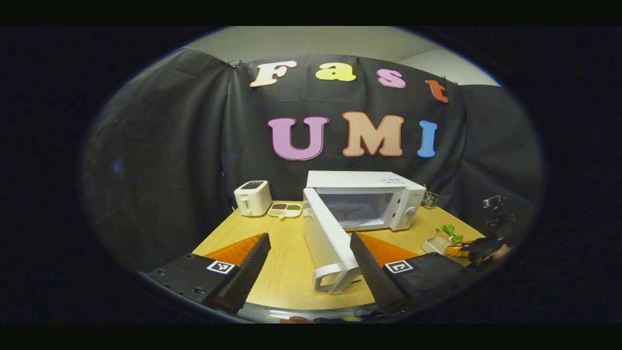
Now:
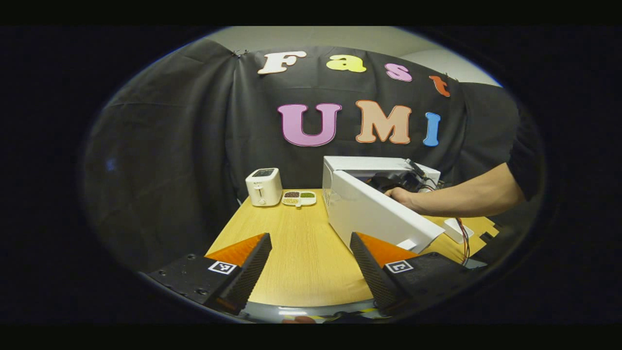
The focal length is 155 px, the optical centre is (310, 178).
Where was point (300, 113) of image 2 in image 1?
[289, 127]
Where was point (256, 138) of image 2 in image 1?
[248, 151]
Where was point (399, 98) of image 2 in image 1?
[391, 107]
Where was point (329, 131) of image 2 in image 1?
[316, 144]
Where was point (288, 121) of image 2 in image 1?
[277, 135]
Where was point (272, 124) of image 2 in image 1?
[263, 138]
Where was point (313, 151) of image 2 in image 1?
[302, 165]
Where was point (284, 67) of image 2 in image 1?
[274, 79]
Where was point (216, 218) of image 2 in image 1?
[211, 224]
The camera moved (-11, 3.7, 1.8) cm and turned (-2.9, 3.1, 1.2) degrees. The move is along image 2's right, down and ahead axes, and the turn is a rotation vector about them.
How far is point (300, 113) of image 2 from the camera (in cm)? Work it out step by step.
In image 1: (289, 127)
Lens distortion: too large to triangulate
Depth by eye ≈ 72.2 cm
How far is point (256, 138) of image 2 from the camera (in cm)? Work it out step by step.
In image 1: (248, 151)
Lens distortion: too large to triangulate
Depth by eye ≈ 76.8 cm
